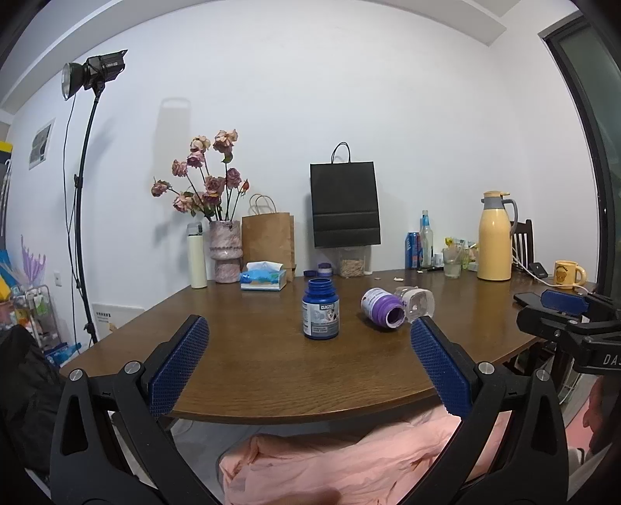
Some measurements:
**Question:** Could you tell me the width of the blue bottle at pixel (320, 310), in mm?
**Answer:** 62 millimeters

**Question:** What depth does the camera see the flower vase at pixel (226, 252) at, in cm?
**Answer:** 85.0 centimeters

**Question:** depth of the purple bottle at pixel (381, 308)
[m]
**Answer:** 0.396 meters

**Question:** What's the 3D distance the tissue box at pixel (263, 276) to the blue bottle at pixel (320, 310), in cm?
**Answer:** 39.6 centimeters

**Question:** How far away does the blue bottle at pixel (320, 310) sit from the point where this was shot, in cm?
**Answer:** 37.8 centimeters

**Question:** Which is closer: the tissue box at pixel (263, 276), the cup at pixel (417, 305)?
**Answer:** the cup

